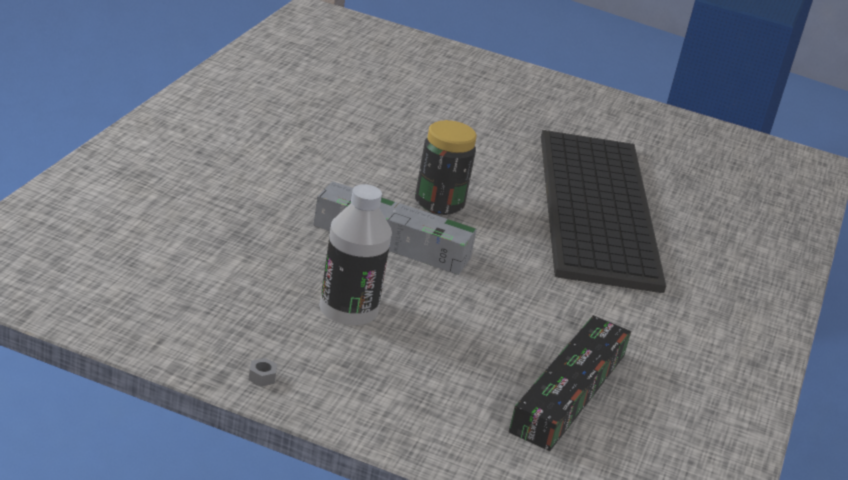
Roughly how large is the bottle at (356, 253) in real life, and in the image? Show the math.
Real size ≈ 15.1 cm
Opposite edges: (345, 323), (368, 185)
Size in pixels = √((368 - 345)² + (323 - 185)²) = 140 px
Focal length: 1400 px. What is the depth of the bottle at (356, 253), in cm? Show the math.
Depth = focal length × real size / size in pixels = 1400 × 15.1 / 140 = 151.0 cm
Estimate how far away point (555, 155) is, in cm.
184.8
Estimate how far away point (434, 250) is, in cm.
158.7
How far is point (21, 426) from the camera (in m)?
2.516
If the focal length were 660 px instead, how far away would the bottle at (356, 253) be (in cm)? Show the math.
Depth = focal length × real size / size in pixels = 660 × 15.1 / 140 = 71.2 cm
